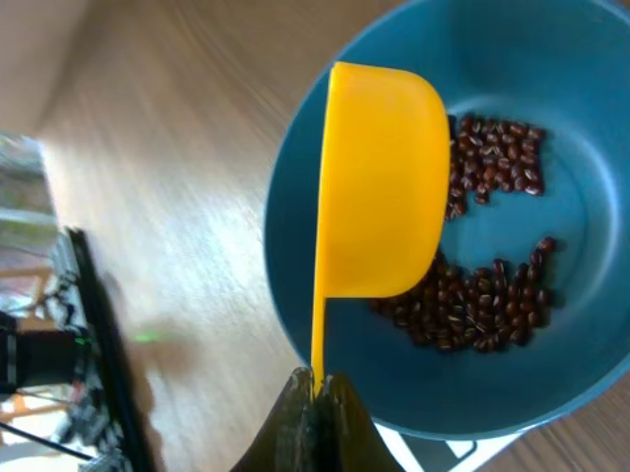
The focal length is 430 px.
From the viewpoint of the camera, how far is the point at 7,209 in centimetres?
240.6

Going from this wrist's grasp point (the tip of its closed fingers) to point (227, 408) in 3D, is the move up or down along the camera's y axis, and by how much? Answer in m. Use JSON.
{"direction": "down", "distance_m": 0.114}

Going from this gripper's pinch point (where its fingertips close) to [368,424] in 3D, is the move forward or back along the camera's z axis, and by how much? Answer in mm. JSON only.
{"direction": "back", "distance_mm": 28}

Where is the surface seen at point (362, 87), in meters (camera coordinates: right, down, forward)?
(0.012, -0.037, 0.105)

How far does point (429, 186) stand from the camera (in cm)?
10.6

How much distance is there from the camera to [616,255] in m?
0.17

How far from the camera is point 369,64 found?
200 millimetres

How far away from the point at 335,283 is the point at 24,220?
2.89m

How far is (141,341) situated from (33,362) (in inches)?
4.13

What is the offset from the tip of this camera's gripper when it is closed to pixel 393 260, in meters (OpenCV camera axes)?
(0.017, -0.029, 0.012)

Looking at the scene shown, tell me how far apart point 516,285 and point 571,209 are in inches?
1.62

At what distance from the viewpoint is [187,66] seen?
1.632ft

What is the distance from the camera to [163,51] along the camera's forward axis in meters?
0.54

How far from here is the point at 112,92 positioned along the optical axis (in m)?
0.63

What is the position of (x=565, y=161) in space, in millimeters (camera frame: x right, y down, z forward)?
(113, -33, 188)

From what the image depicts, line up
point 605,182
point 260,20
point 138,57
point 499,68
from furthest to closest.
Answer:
point 138,57 → point 260,20 → point 499,68 → point 605,182

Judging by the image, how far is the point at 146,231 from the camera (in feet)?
1.65

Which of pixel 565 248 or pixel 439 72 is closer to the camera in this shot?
pixel 565 248

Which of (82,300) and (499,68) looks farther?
(82,300)

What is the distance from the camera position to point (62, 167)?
725mm

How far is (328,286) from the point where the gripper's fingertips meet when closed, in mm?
24

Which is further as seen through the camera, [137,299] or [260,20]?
[137,299]

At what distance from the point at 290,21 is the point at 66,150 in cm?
52.2

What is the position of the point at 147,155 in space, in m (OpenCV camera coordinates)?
(-0.206, -0.100, 0.529)

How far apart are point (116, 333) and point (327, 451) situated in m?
0.51

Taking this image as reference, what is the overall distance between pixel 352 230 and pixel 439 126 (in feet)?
0.12

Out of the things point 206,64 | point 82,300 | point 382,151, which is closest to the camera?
point 382,151
